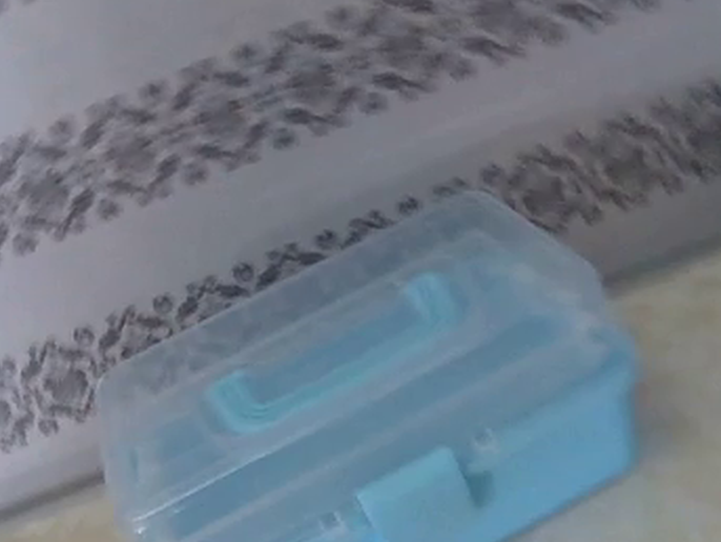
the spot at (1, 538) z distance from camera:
572 mm
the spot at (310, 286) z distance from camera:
466 mm
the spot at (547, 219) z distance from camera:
578 mm
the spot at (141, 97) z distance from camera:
498 mm
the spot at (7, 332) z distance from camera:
554 mm
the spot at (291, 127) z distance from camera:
521 mm
